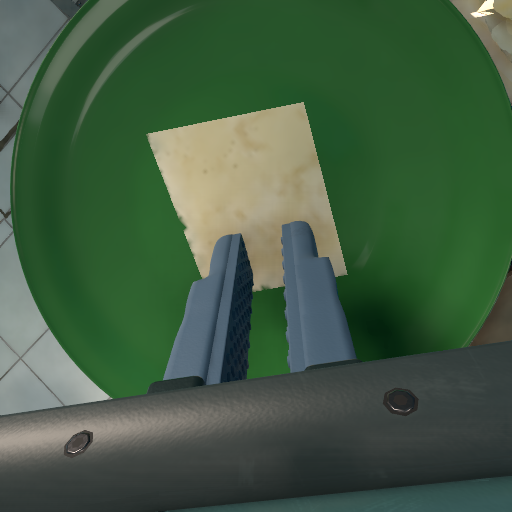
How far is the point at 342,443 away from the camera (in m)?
0.05

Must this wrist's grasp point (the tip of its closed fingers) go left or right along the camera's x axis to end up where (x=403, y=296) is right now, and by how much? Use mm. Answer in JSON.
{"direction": "right", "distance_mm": 55}

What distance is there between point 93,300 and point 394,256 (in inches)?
5.09

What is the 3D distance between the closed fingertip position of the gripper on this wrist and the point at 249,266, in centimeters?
0.9

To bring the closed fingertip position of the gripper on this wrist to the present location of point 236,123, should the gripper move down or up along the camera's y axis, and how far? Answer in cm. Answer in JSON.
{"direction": "up", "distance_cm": 5.3}

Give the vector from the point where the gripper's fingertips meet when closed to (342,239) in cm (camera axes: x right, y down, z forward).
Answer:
(3.1, -0.5, 1.0)

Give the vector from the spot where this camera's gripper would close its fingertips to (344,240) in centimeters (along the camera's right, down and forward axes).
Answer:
(3.2, -0.4, 1.0)

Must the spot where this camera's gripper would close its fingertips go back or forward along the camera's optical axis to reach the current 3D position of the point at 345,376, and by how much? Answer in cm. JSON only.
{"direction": "back", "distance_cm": 9.0}

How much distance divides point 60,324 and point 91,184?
0.06 metres

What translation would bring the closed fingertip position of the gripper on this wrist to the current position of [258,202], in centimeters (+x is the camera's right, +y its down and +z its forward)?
(-0.3, -2.0, 1.2)

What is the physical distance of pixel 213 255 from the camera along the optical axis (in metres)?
0.14

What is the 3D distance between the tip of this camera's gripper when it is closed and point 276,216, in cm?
1.9

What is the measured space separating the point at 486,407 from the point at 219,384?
0.04 metres

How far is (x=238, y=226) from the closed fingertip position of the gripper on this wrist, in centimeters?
2.1

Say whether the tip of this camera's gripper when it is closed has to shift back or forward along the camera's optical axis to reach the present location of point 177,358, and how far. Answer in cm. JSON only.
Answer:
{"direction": "back", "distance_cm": 5.8}

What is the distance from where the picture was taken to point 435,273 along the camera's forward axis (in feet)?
0.51

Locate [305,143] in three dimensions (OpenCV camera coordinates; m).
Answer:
(0.020, -0.046, 0.160)

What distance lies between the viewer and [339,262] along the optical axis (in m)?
0.16

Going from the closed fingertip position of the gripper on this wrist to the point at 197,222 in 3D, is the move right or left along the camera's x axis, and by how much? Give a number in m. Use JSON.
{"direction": "left", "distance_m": 0.029}

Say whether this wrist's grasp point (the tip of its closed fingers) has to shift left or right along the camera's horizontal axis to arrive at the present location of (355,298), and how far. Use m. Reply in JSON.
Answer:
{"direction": "right", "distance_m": 0.037}
